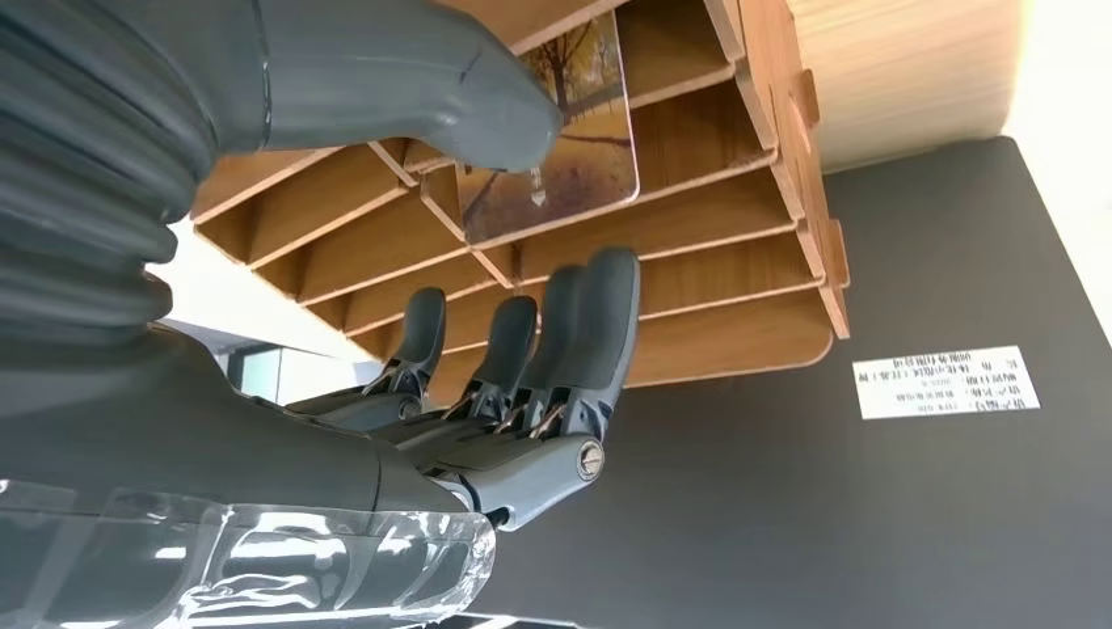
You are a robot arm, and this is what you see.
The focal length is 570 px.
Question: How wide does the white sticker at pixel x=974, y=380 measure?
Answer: I'd put it at 2.8 centimetres.

